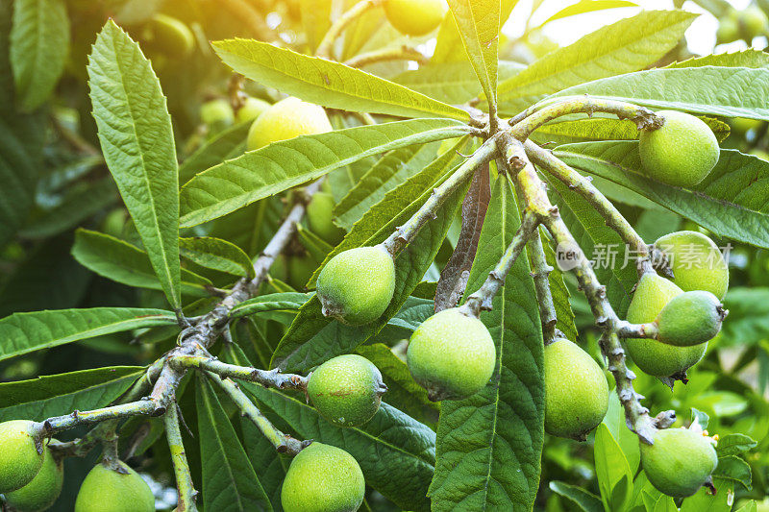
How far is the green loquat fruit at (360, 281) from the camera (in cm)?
77.4
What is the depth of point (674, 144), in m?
0.789
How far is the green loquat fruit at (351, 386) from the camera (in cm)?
76.7
